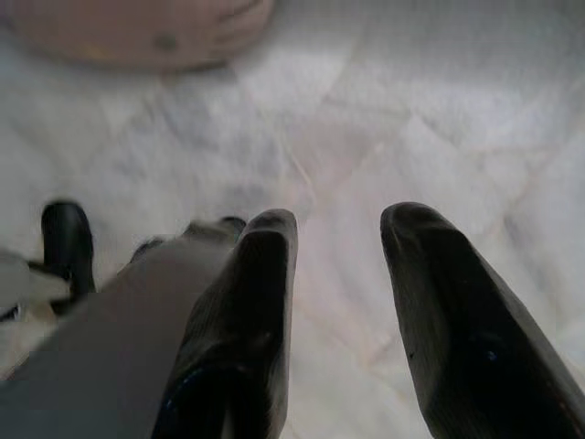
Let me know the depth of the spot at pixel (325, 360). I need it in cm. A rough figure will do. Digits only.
66
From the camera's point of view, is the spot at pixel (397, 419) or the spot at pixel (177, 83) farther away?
spot at pixel (397, 419)
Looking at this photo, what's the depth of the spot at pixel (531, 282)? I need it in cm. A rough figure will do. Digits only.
69
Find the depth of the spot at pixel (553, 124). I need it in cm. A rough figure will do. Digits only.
67
